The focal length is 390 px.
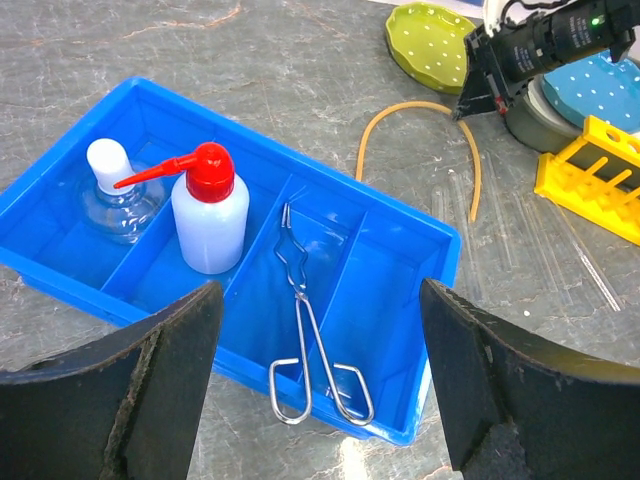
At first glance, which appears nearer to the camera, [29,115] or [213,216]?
[213,216]

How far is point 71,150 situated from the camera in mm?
314

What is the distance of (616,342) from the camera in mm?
469

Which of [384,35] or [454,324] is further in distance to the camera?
[384,35]

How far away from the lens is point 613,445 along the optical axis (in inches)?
2.12

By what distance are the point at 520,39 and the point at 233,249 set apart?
14.92 inches

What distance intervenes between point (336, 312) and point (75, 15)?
1.601 ft

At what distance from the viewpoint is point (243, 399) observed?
0.341 meters

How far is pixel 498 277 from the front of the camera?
46.8 cm

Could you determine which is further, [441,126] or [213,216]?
[441,126]

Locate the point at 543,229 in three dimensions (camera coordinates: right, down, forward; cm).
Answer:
(29.2, -1.6, 52.2)

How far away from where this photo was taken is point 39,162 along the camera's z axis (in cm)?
30.0

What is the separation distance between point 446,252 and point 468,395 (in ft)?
0.911

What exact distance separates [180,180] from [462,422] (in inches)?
10.03

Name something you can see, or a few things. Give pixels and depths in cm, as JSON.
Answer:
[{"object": "blue divided plastic tray", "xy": [420, 240], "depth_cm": 39.1}]

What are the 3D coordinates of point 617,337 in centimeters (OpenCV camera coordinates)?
(35.6, 11.7, 47.3)

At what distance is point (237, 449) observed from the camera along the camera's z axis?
1.060 ft

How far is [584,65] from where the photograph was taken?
2.086 feet
